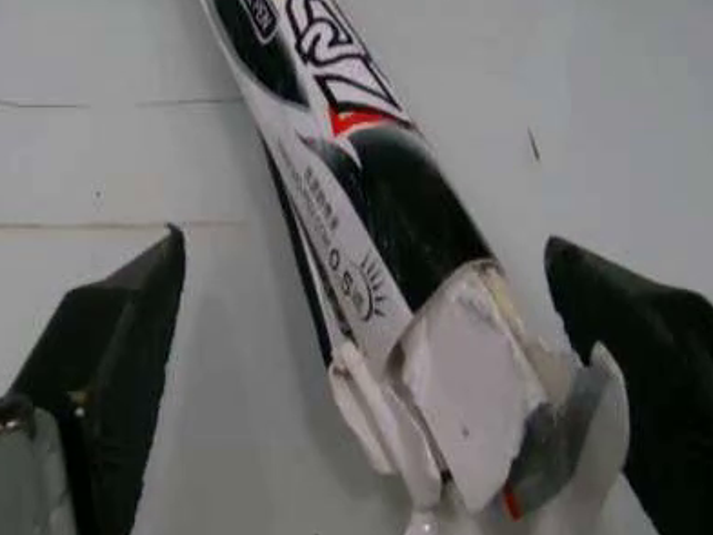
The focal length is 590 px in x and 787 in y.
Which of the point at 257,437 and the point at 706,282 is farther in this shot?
the point at 706,282

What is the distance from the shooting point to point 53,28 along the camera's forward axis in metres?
0.168

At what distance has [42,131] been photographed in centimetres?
14.6

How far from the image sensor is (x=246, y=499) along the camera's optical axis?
0.107 meters

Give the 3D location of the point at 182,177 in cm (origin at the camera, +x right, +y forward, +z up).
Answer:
(-4.4, 14.4, 1.7)

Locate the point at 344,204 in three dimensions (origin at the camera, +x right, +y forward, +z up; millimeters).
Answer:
(-3, 122, 10)

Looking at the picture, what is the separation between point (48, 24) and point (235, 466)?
0.124m

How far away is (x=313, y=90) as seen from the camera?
0.430 ft

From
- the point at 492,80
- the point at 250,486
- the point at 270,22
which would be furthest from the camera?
the point at 492,80

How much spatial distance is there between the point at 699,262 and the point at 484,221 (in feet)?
0.173

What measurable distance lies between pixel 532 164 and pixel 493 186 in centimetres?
1.4

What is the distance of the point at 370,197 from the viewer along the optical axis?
11.9 cm

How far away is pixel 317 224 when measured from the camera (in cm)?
12.5

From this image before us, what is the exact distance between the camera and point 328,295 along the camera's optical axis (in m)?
0.123

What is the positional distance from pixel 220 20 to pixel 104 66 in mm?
38

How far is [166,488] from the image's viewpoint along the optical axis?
0.109 m

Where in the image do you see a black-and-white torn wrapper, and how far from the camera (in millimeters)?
[346, 204], 122 millimeters

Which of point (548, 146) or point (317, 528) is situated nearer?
point (317, 528)
